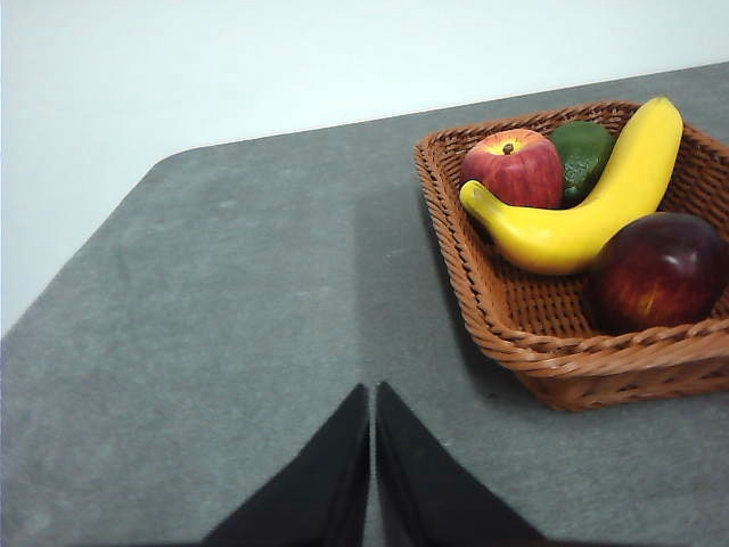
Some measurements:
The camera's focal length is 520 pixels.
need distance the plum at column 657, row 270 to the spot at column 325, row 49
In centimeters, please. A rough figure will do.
53
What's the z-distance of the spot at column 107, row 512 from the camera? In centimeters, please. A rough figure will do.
25
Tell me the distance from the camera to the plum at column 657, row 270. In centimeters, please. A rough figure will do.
24
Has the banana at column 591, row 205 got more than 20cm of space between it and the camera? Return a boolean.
true
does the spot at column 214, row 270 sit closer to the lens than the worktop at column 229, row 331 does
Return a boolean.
false
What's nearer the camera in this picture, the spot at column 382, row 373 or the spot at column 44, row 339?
spot at column 382, row 373
